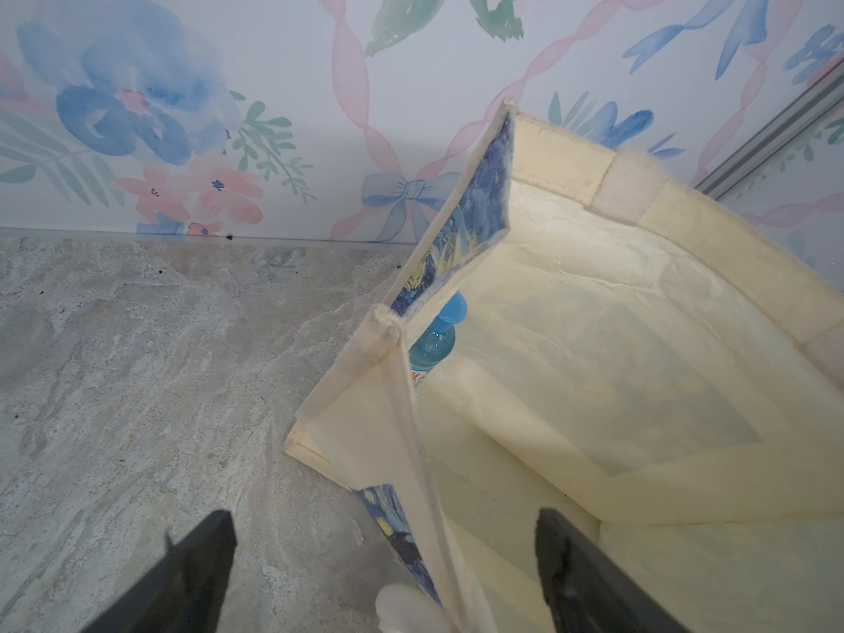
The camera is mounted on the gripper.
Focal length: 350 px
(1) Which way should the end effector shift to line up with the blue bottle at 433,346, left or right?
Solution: Right.
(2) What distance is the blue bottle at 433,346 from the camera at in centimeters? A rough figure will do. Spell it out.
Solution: Twenty-eight centimetres.
